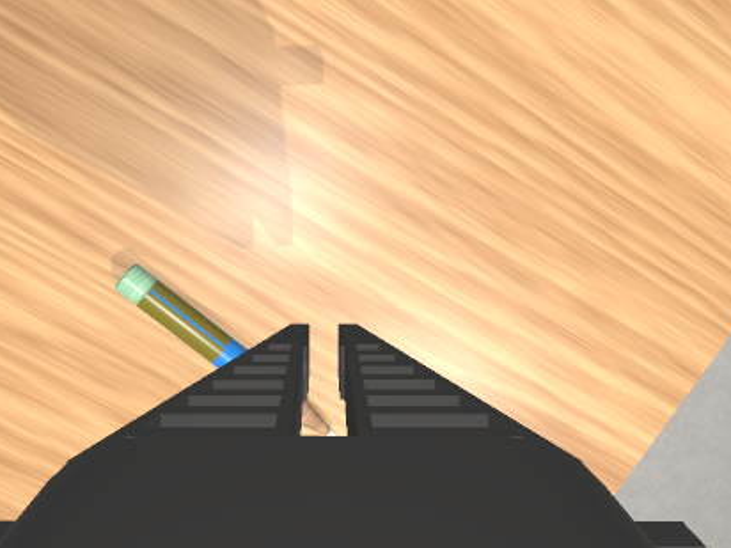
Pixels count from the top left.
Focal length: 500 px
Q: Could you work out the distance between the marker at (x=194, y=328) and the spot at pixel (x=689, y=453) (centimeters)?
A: 145.3 cm.
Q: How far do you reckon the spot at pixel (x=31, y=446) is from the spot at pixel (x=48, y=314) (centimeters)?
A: 5.8 cm.
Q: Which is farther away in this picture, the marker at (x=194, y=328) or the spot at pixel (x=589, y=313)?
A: The spot at pixel (x=589, y=313).
